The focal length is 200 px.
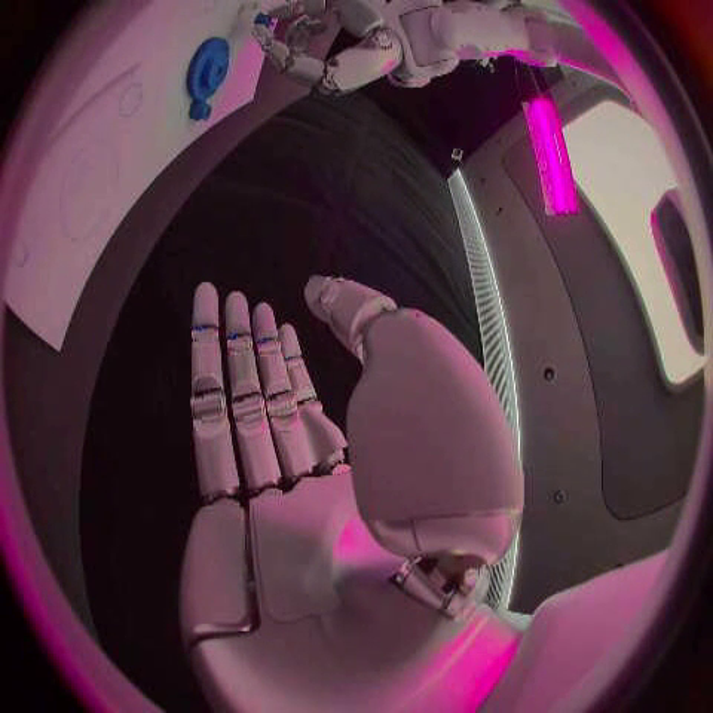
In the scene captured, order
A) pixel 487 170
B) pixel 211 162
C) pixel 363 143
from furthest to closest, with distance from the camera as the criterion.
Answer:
1. pixel 487 170
2. pixel 363 143
3. pixel 211 162

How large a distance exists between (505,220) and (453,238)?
595mm

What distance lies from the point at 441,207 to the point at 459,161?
912mm

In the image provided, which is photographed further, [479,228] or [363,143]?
[479,228]

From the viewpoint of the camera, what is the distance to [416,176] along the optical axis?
62.84 inches

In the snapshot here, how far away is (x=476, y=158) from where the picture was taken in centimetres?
180.4

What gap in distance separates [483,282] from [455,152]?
4.898 ft

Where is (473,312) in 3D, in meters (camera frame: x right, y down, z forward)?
(1.182, -0.328, 1.720)

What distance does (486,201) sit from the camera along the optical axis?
5.610 feet

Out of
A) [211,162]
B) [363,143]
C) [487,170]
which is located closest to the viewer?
[211,162]

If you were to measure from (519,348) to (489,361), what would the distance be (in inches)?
11.79

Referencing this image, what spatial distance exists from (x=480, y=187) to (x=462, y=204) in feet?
0.96

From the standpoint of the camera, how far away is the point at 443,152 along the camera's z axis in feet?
6.21

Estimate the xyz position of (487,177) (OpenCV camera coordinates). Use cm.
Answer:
(160.5, -167.2, 166.7)

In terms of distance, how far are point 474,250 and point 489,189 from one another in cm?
65.6

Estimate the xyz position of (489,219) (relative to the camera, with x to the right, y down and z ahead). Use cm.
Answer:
(150.0, -118.3, 167.8)

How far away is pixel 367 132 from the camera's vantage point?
1268 mm

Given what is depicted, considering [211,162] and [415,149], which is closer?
[211,162]

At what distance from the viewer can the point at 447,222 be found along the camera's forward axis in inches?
71.41

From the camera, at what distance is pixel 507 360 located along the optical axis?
1437 mm

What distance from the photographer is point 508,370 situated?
1389mm

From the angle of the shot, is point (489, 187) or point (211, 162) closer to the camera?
point (211, 162)

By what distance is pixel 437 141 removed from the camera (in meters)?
1.79
